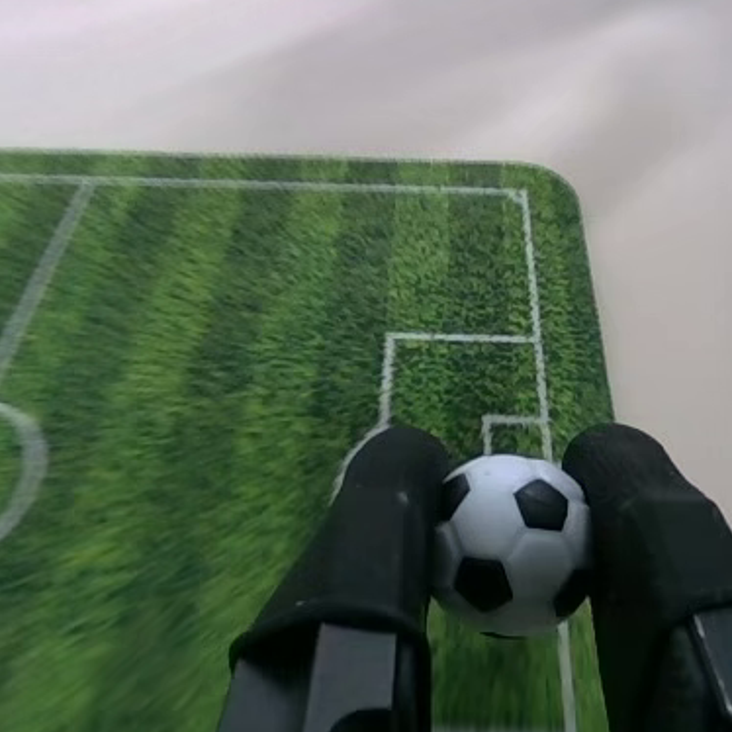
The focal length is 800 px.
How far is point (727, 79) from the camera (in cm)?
22.9
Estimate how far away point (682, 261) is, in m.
0.181
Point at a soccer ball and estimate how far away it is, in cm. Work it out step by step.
Location: (509, 539)
Edges: (509, 637), (515, 457)
Span in pixels = sqrt((515 - 509)**2 + (637 - 457)**2) = 180 px
Real span ~ 2.0 cm
Depth = focal length * real span / span in pixels = 800 * 2.0 / 180 = 8.9 cm
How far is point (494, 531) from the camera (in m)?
0.085
